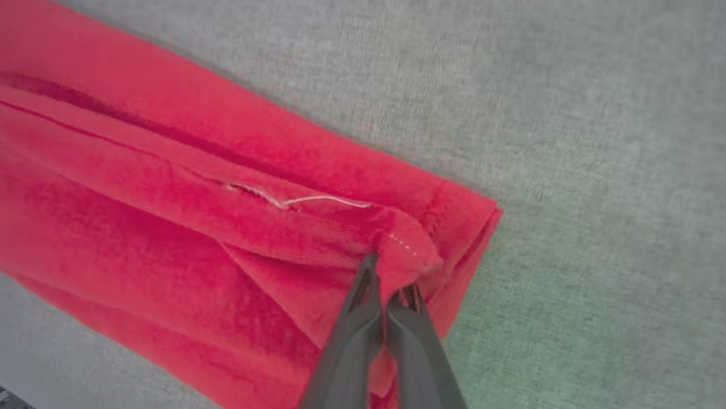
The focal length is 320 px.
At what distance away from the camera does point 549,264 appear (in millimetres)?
105

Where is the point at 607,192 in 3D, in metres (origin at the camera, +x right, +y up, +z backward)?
(0.081, 0.004, -0.102)

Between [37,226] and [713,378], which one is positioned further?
[37,226]

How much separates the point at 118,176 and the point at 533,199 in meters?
0.151

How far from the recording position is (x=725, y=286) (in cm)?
9.5

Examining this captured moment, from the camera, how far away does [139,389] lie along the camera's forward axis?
0.477 ft

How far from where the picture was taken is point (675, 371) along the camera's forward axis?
0.319 feet

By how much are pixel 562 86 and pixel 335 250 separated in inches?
3.70

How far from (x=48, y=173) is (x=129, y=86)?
0.174 feet

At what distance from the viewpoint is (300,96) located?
0.395 ft

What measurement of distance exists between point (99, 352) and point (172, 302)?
63mm

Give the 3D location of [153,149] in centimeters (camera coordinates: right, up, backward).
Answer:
(-7.7, 2.0, -12.1)

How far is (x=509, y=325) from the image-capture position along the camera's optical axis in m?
0.108

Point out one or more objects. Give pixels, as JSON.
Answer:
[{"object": "loose white thread", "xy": [326, 198]}]

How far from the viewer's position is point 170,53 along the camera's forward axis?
0.414 ft

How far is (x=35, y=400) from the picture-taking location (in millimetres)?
164

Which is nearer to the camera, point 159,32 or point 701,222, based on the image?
point 701,222
